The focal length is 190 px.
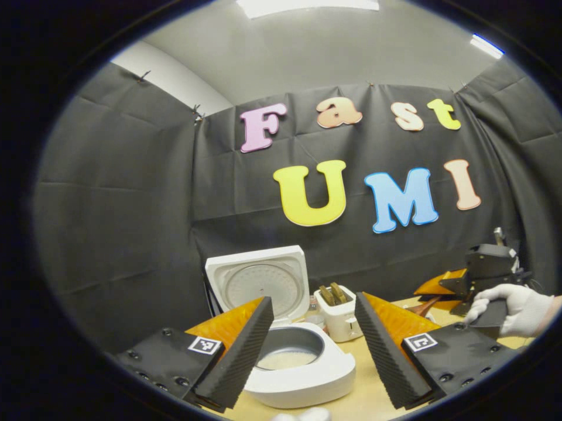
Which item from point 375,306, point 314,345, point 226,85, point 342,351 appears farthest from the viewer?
point 226,85

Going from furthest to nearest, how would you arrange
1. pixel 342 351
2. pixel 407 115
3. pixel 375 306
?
1. pixel 407 115
2. pixel 342 351
3. pixel 375 306

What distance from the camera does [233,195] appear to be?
980 mm

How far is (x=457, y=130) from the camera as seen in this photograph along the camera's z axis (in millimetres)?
671

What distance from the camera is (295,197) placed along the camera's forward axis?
906 mm

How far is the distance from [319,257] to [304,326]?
0.436 meters

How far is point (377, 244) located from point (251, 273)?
0.626 meters

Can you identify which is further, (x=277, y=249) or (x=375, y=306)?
(x=277, y=249)

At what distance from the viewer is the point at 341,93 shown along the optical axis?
36.31 inches

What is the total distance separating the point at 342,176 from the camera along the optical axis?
0.865 metres

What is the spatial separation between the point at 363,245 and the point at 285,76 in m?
2.427

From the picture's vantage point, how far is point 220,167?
1025mm

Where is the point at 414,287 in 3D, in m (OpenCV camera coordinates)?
(0.657, 0.452, 0.693)

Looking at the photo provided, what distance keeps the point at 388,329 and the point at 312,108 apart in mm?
1185

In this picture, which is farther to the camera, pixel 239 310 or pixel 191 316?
pixel 191 316

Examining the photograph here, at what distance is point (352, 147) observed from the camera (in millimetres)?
871

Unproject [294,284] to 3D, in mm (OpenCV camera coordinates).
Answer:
(32, 232, 478)

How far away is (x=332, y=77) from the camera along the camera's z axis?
1.759 m

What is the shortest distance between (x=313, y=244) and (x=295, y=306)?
419 millimetres

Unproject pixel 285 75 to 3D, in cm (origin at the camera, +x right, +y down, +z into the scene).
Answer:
(-3.2, -197.1, 180.5)

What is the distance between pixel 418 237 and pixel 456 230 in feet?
0.806

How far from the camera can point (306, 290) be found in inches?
18.98
